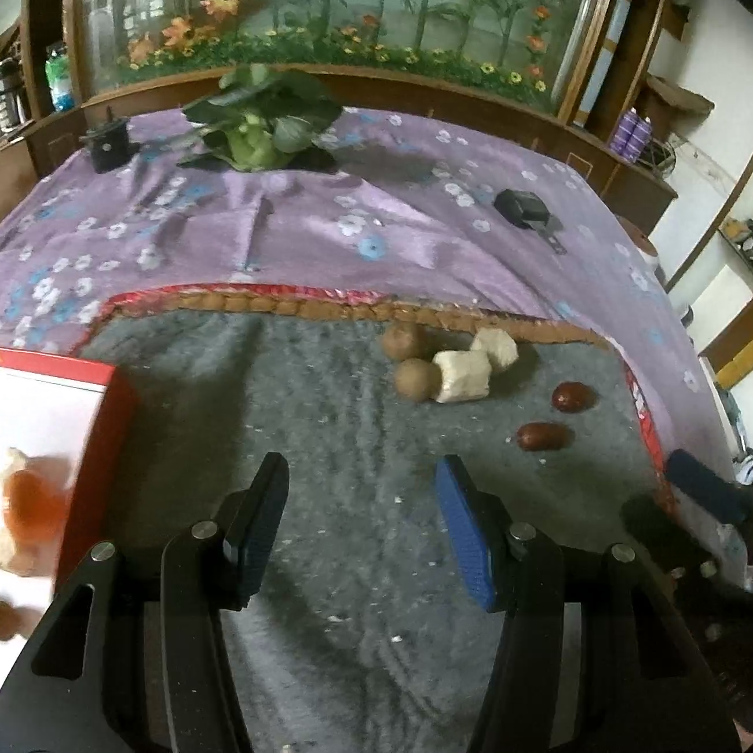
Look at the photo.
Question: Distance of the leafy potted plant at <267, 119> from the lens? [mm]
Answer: 259mm

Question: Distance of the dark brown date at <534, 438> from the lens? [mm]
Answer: 176mm

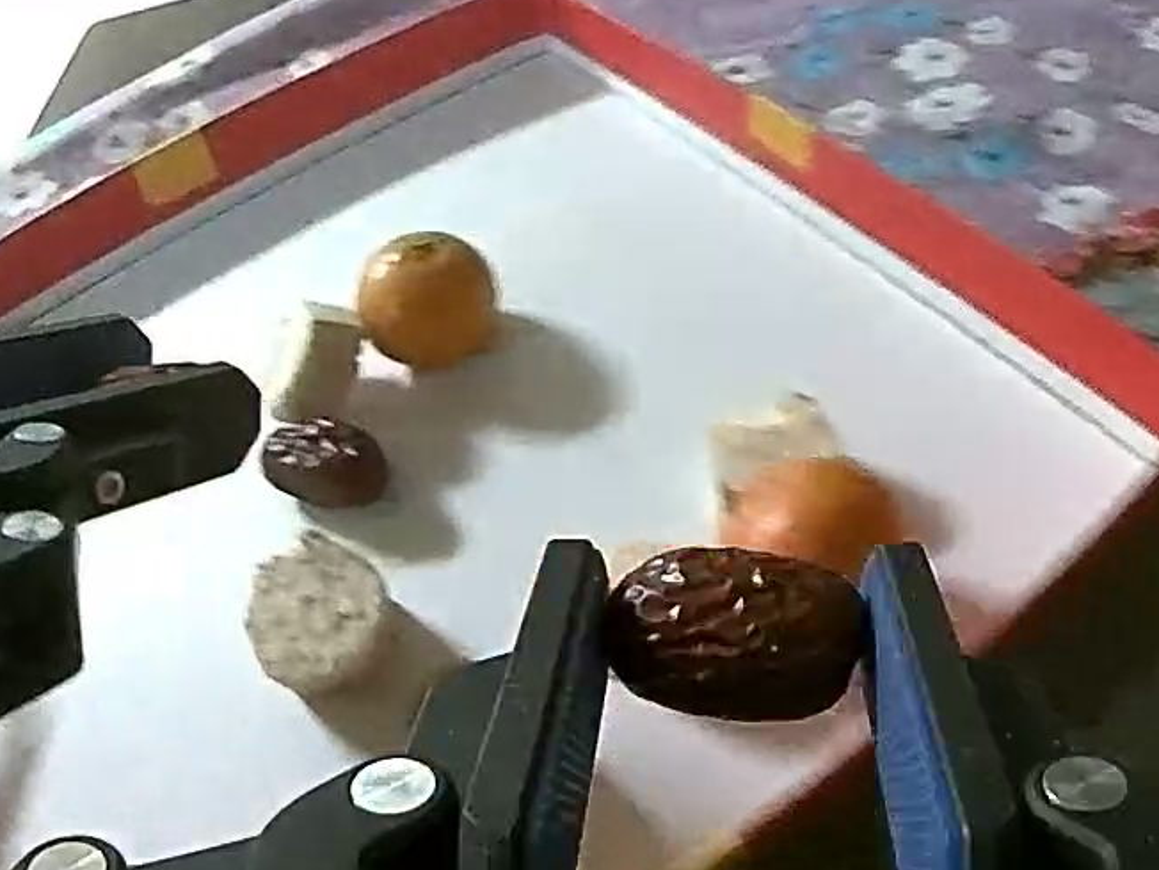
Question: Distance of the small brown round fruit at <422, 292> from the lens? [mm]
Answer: 242mm

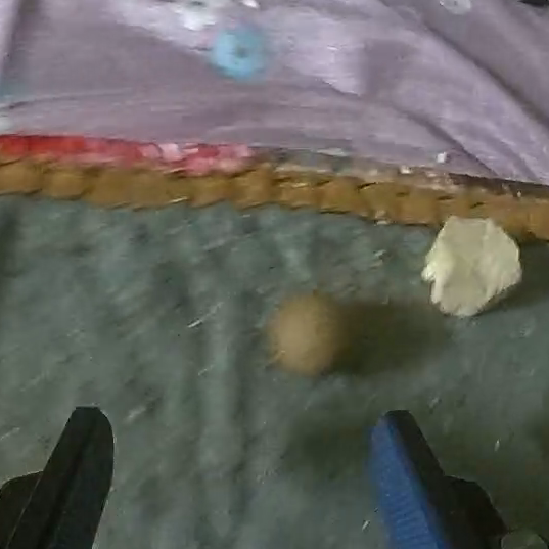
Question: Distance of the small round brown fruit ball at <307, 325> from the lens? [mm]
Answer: 156mm

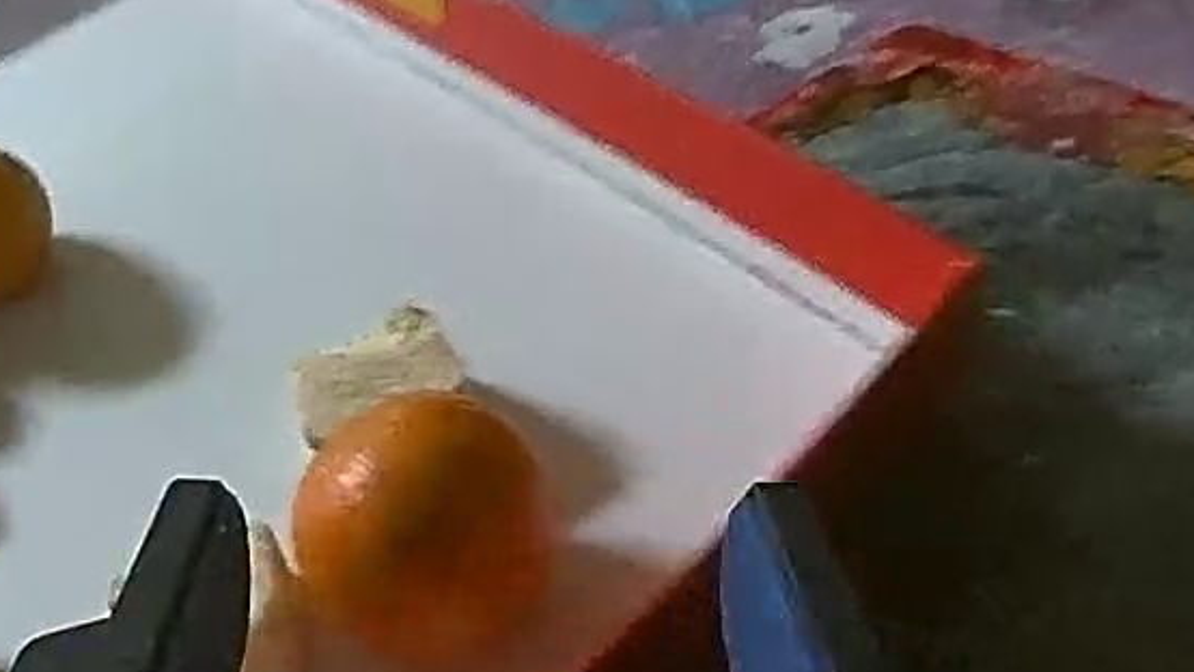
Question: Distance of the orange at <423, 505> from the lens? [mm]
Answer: 159mm

